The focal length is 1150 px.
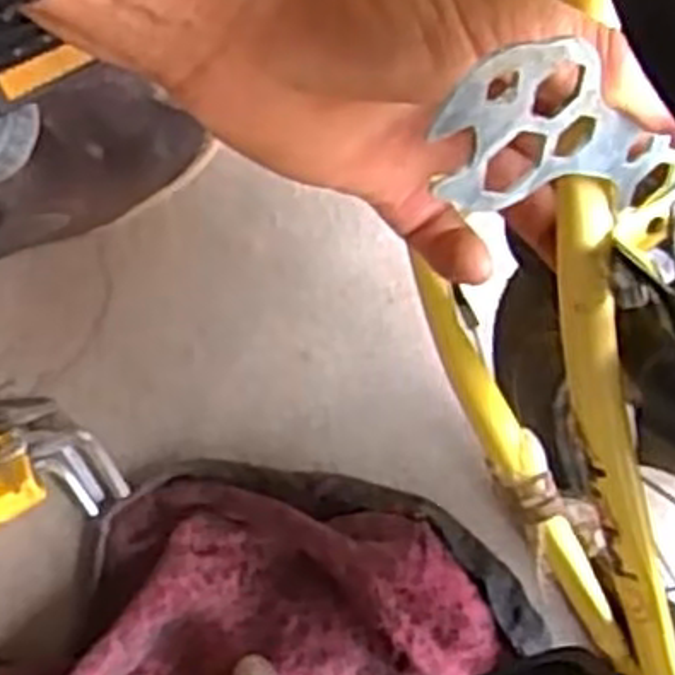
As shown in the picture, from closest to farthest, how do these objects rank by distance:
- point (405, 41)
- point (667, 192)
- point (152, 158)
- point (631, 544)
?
point (405, 41) → point (667, 192) → point (631, 544) → point (152, 158)

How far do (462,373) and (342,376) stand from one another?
0.644 ft

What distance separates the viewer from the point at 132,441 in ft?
2.06

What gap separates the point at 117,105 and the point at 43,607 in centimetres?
27.3

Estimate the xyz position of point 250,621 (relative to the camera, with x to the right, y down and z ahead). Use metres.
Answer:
(-0.045, 0.148, 0.610)

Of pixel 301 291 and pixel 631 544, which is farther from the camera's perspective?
pixel 301 291

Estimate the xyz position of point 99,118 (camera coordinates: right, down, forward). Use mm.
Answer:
(-130, -120, 623)

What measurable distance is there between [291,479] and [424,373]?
0.310ft

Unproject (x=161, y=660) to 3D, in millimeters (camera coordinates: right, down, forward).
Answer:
(-88, 162, 588)

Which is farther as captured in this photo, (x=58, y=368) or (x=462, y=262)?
(x=58, y=368)

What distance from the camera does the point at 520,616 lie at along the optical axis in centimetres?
58.4

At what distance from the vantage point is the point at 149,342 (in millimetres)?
644

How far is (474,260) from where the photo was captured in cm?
31.6

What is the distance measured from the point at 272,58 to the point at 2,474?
387 mm

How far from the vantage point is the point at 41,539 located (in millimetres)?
625

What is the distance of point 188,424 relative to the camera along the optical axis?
2.068 ft

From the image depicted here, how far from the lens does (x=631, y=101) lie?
0.27 m

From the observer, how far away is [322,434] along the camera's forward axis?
0.63 m

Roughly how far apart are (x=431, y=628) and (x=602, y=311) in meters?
0.32

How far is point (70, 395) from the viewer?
637mm

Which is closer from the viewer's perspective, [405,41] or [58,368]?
[405,41]

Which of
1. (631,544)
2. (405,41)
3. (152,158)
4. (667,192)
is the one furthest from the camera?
(152,158)

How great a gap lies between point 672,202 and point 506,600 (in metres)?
0.32
